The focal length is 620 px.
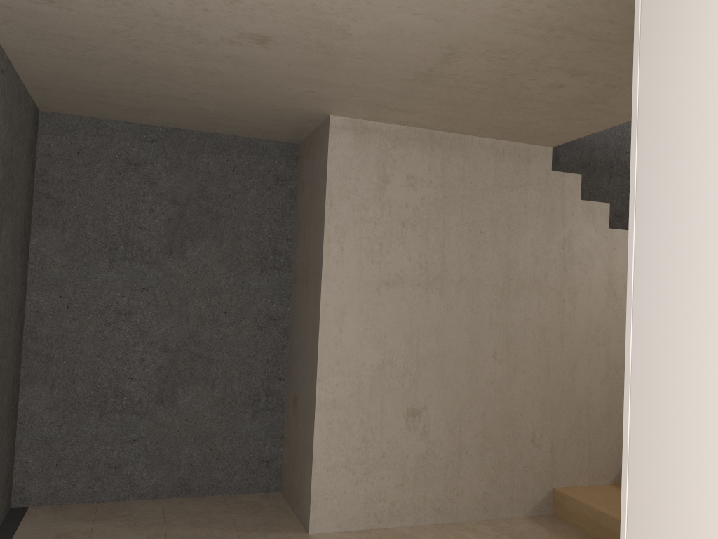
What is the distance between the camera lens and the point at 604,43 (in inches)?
101

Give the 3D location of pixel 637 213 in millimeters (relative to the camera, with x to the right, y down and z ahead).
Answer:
(665, -135, 1488)

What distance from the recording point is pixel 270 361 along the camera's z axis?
14.5 feet

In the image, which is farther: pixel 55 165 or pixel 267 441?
pixel 267 441

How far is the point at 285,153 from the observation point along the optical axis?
177 inches

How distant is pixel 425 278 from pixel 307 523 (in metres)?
1.64

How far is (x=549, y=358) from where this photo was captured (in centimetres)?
423

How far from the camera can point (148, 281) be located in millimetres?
4163

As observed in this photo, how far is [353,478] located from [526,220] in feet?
6.65

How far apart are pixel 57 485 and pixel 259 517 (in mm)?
1305

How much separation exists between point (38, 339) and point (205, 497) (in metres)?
1.51

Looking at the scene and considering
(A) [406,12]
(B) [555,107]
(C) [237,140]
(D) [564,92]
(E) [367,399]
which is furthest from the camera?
(C) [237,140]

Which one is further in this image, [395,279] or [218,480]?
[218,480]

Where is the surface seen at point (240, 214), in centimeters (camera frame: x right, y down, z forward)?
(-84, -39, 437)

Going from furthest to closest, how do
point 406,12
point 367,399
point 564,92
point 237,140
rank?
point 237,140
point 367,399
point 564,92
point 406,12

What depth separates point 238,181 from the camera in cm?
438

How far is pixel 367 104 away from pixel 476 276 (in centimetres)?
133

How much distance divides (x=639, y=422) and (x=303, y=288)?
2.88 m

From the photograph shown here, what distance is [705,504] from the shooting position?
4.14 feet

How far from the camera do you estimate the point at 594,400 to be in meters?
4.35

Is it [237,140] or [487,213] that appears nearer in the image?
[487,213]

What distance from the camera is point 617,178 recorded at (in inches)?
215

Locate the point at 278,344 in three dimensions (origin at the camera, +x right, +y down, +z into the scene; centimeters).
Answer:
(-58, 53, 443)
